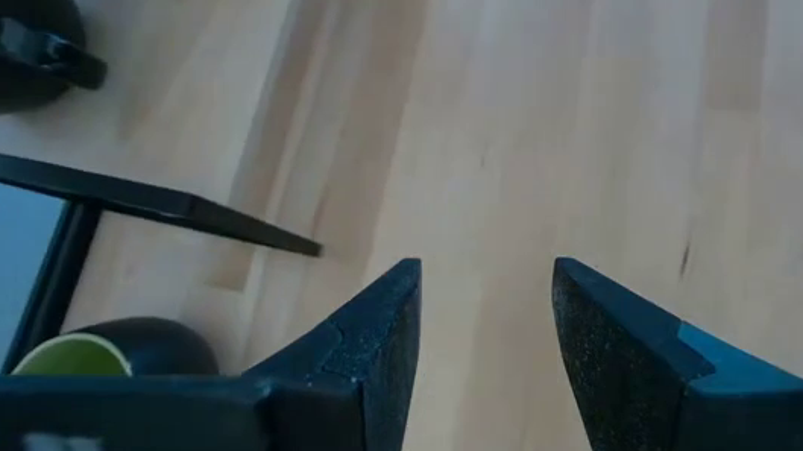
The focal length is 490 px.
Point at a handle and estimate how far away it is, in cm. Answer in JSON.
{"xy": [22, 46], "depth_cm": 22.0}
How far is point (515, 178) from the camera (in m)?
0.397
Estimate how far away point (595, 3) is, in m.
0.426
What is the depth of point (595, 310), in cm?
8.2
